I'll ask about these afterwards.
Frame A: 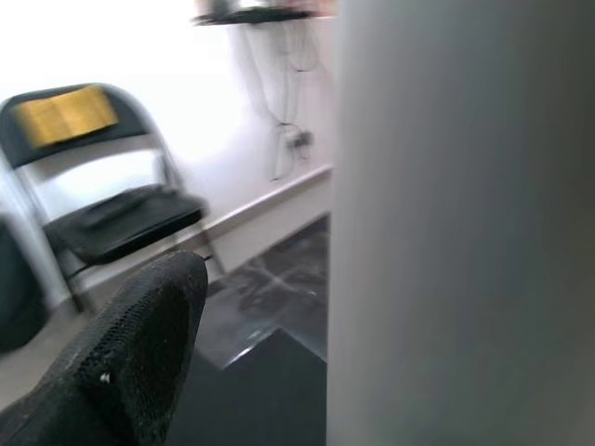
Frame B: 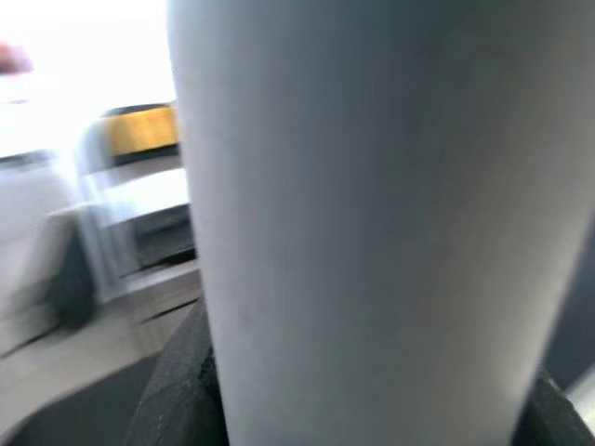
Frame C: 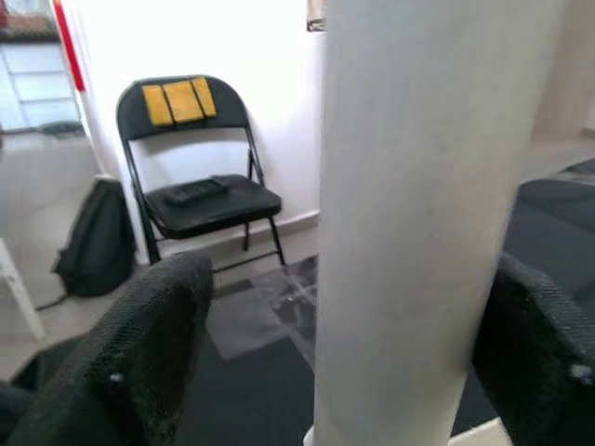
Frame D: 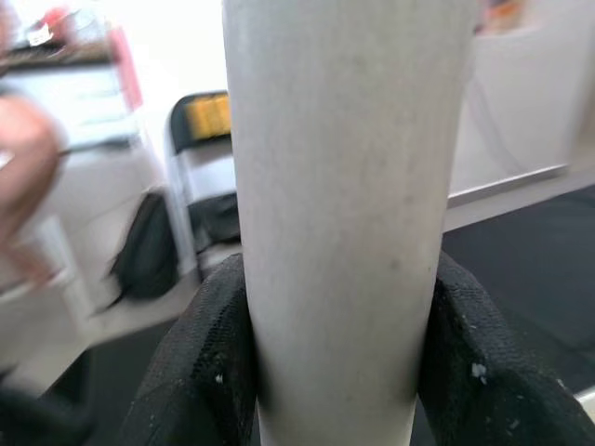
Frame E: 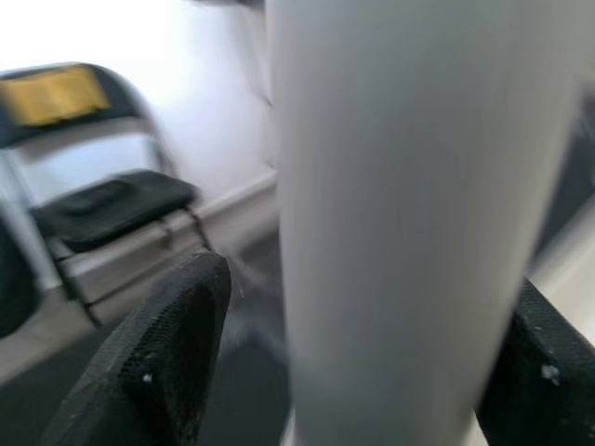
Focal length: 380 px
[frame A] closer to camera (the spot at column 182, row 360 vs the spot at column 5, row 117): The spot at column 182, row 360
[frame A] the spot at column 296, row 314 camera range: 25.5 centimetres
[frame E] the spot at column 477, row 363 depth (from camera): 6.3 centimetres
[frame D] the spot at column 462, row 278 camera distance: 7.2 centimetres
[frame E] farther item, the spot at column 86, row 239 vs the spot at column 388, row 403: The spot at column 86, row 239
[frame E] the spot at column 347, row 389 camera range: 6.3 centimetres
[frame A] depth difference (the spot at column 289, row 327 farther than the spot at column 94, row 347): 18.3 centimetres
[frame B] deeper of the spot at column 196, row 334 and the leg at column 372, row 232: The spot at column 196, row 334
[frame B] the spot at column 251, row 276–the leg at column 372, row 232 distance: 1.8 centimetres
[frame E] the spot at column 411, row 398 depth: 6.3 centimetres
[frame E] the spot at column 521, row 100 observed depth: 4.4 centimetres
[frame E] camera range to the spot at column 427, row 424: 6.6 centimetres
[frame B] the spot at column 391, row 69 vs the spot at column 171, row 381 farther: The spot at column 171, row 381
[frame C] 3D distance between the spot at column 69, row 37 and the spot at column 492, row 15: 127.2 centimetres
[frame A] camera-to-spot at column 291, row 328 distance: 24.4 centimetres
